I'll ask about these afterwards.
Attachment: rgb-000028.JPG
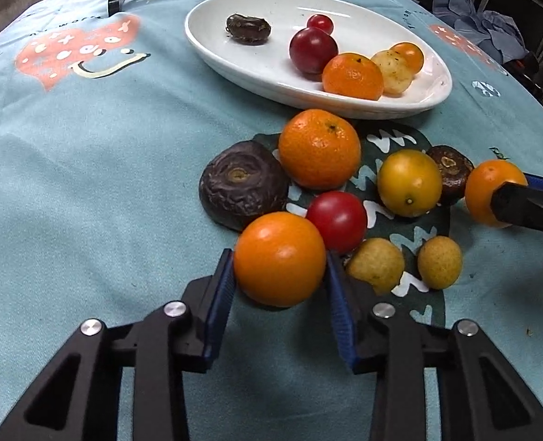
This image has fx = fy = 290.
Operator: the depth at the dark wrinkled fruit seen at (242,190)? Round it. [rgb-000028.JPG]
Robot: 13 centimeters
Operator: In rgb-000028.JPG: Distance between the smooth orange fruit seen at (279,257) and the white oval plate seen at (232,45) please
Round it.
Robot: 21 centimeters
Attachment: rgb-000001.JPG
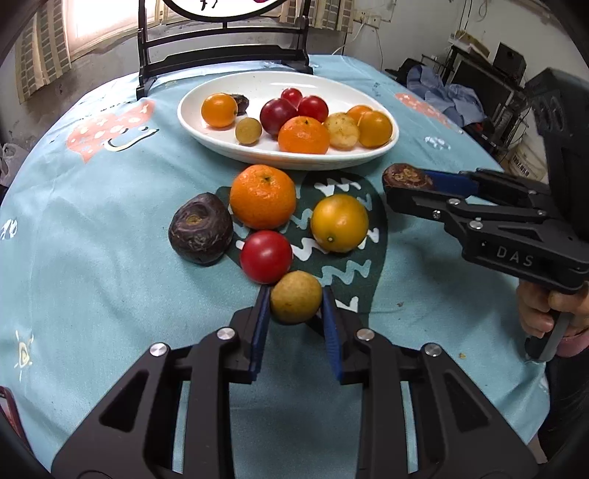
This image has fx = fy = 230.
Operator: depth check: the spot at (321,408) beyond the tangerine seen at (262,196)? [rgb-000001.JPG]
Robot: No
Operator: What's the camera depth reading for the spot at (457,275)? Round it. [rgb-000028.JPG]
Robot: 13 centimeters
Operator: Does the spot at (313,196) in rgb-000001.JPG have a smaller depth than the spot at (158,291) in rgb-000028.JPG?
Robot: No
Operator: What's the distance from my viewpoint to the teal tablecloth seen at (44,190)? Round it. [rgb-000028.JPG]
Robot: 13 centimeters
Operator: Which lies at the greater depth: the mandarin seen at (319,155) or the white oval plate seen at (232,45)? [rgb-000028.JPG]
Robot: The white oval plate
